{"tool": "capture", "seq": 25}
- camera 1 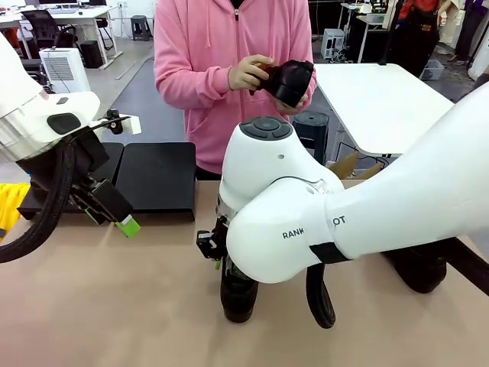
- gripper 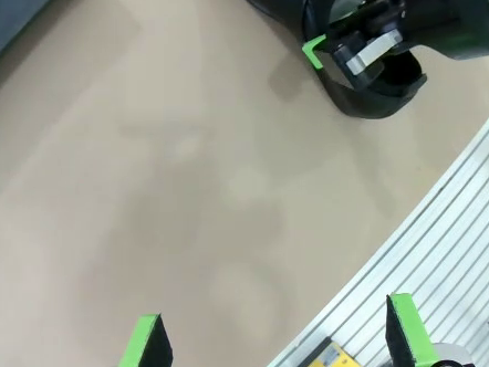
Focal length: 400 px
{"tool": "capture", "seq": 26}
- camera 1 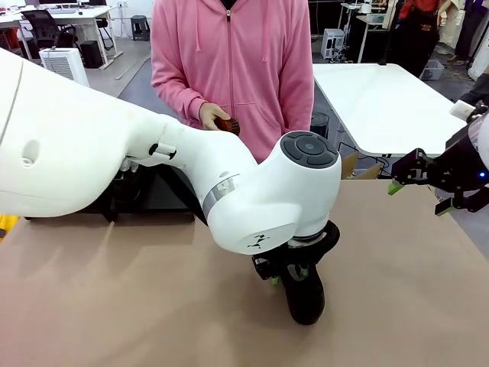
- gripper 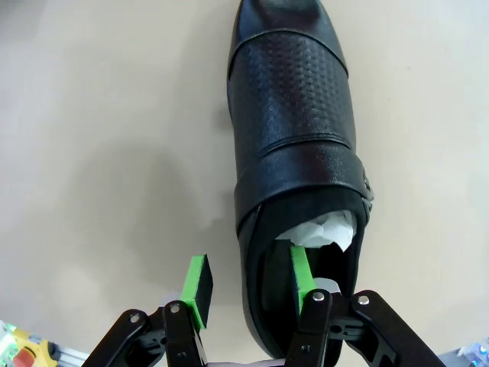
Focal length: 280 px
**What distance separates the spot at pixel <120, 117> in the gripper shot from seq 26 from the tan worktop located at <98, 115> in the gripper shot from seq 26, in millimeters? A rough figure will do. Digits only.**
19

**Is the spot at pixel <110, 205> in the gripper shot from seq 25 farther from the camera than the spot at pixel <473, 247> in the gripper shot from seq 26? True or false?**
True

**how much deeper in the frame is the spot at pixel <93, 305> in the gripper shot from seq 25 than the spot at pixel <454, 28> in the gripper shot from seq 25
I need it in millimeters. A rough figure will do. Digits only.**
197

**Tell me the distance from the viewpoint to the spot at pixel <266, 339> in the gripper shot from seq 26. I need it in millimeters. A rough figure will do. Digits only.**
140

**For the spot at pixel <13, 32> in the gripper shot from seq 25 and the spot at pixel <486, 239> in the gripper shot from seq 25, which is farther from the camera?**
spot at pixel <486, 239> in the gripper shot from seq 25

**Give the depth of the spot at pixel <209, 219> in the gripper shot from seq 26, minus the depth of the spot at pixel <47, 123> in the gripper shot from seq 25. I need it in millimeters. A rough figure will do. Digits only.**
-128

